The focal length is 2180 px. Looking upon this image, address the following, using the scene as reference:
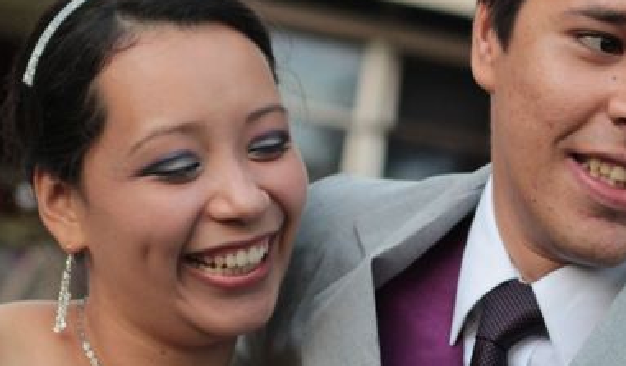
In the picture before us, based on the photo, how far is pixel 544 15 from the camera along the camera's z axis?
2.86 metres

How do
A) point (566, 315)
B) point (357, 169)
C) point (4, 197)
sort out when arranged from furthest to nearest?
point (4, 197) → point (357, 169) → point (566, 315)

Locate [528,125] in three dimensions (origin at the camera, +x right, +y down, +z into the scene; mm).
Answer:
(285, -76, 2881)

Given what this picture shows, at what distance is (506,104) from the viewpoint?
2945mm

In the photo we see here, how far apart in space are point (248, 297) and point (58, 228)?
0.33m

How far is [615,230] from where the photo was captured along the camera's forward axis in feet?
9.40

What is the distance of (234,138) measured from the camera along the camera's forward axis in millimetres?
3156

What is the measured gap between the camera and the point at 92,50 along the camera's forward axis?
10.5ft

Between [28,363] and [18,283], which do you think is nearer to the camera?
[28,363]

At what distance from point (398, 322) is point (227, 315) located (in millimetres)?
246

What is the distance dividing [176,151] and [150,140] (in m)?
0.04

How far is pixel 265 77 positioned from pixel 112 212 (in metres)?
0.30

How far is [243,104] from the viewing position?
3169mm

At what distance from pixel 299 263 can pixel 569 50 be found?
0.74 meters

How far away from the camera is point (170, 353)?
130 inches

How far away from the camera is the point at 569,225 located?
9.45ft

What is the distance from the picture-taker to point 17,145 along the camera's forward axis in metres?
3.41

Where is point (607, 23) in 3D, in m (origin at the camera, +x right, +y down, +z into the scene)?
(0.38, -0.20, 2.78)

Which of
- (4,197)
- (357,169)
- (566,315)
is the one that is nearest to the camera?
(566,315)

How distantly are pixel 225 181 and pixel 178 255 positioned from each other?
0.43ft

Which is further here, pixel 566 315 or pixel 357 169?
pixel 357 169

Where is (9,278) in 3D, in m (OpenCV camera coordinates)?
(-1.69, 0.53, 12.32)

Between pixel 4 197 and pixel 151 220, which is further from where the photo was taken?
pixel 4 197
